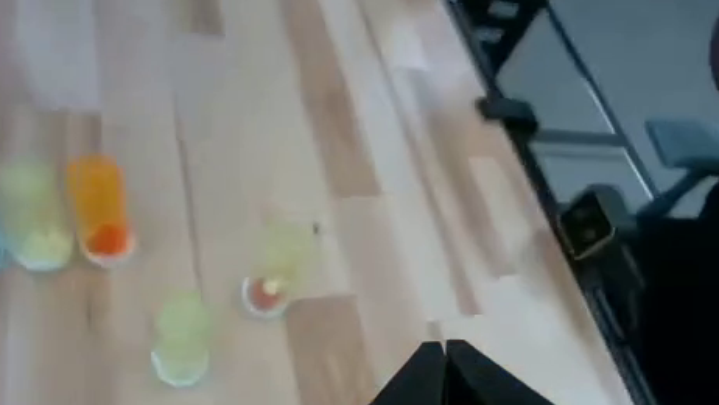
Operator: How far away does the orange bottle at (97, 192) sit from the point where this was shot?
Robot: 0.226 metres
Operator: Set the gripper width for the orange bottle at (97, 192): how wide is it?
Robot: 0.024 metres
